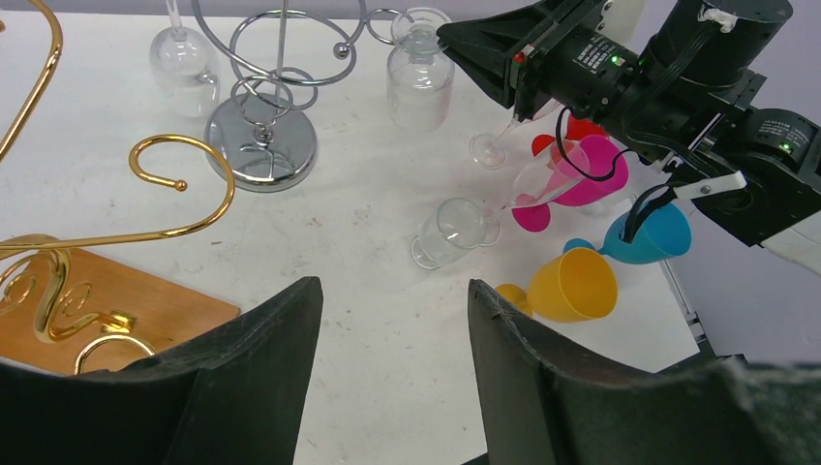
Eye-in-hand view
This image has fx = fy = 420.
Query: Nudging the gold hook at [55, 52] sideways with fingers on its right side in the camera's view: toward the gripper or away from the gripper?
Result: away from the gripper
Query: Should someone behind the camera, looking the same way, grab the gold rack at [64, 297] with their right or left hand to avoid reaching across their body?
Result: left
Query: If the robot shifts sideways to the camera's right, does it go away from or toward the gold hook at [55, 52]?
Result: away from
